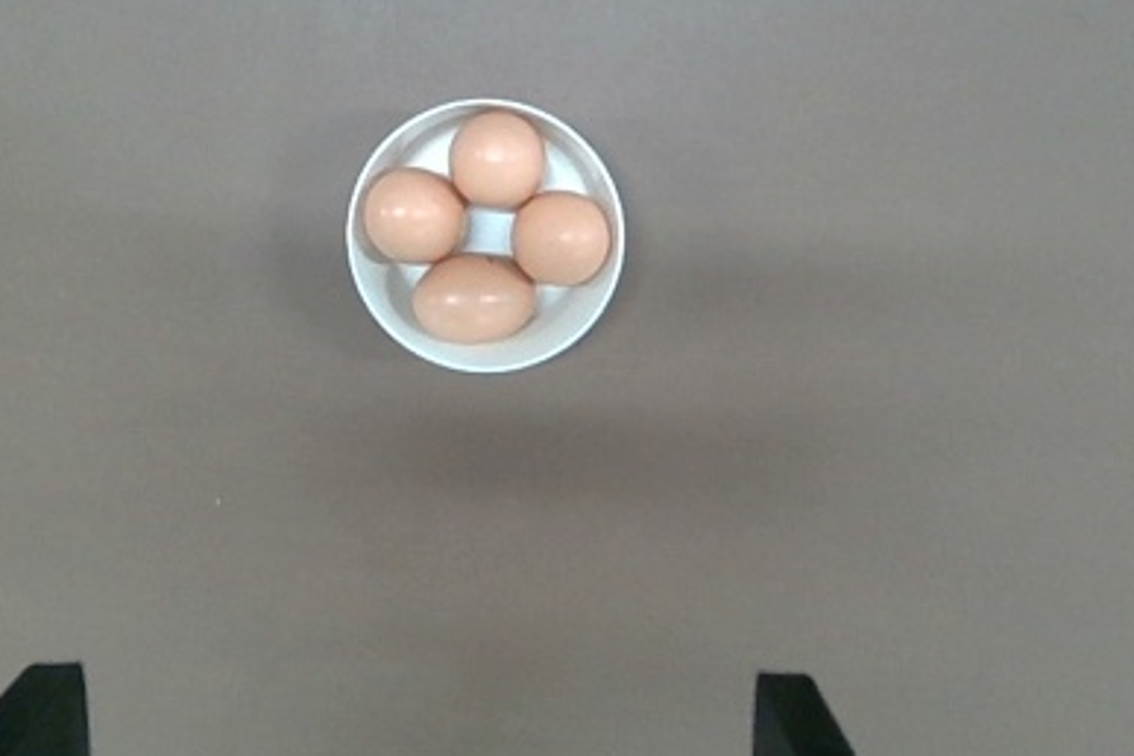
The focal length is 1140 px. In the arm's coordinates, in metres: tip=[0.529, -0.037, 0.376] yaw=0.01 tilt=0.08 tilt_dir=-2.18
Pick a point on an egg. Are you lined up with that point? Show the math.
Egg: pixel (476, 300)
Spot straight below the gripper: (507, 282)
Error right in the picture ≈ -0.014 m
Error up in the picture ≈ -0.007 m
Picture right, in the arm's axes = (cos(yaw), sin(yaw)) = (cos(0.01), sin(0.01)) = (1.000, 0.010)
Picture up, in the arm's axes = (-sin(yaw), cos(yaw)) = (-0.010, 1.000)
Move = error right × picture right + error up × picture up = -0.014 × (1.000, 0.010) + (-0.007) × (-0.010, 1.000) = (-0.014, -0.007) m
Target = tip + move = (0.529, -0.037) + (-0.014, -0.007) = (0.515, -0.044) m
Distance to move = √((-0.014)² + (-0.007)²) = 0.016 m
Lined up (within 0.02 m)? 0.016 < 0.02, so yes
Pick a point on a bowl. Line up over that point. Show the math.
Bowl: pixel (423, 139)
Spot straight below the gripper: (507, 282)
Error right in the picture ≈ -0.037 m
Error up in the picture ≈ 0.061 m
Picture right, in the arm's axes = (cos(yaw), sin(yaw)) = (cos(0.01), sin(0.01)) = (1.000, 0.010)
Picture up, in the arm's axes = (-sin(yaw), cos(yaw)) = (-0.010, 1.000)
Move = error right × picture right + error up × picture up = -0.037 × (1.000, 0.010) + 0.061 × (-0.010, 1.000) = (-0.038, 0.061) m
Target = tip + move = (0.529, -0.037) + (-0.038, 0.061) = (0.491, 0.024) m
Distance to move = √((-0.038)² + 0.061²) = 0.072 m
Lined up to begin with (within 0.02 m)? 0.072 ≥ 0.02, so no
